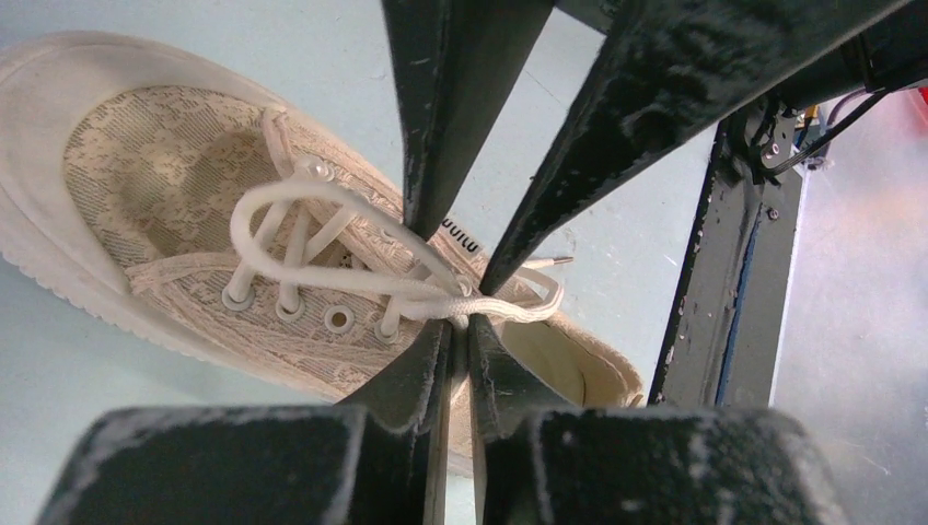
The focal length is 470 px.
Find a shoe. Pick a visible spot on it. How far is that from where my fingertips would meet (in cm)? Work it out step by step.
Where the fingertips would meet: at (459, 319), depth ≈ 14.9 cm
Shoe: at (149, 141), depth ≈ 14.4 cm
Forward = object depth - fingertip depth = 14.4 - 14.9 = -0.5 cm
Right of the fingertips ≈ -9.6 cm
Down from the fingertips ≈ -5.6 cm
Distance = sqrt(forward^2 + right^2 + down^2) = sqrt((-0.5)^2 + (-9.6)^2 + (-5.6)^2) = 11.1 cm
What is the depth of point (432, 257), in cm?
13.5
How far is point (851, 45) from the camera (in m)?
0.367
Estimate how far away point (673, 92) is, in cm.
7.0
